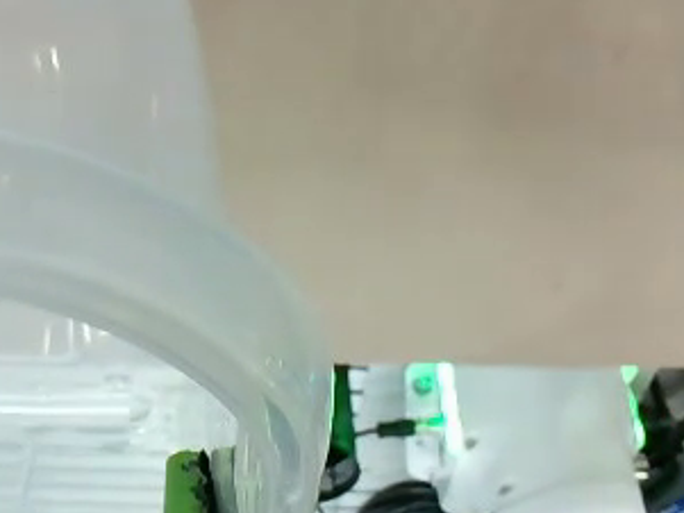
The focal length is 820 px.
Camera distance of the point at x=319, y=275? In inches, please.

14.1 inches.

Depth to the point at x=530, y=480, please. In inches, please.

19.5 inches.

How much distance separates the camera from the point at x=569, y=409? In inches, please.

20.5 inches.

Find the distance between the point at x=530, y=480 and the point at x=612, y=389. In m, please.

0.095 meters.

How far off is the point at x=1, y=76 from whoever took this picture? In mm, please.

267 millimeters.

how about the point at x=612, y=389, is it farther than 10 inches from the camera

Yes.

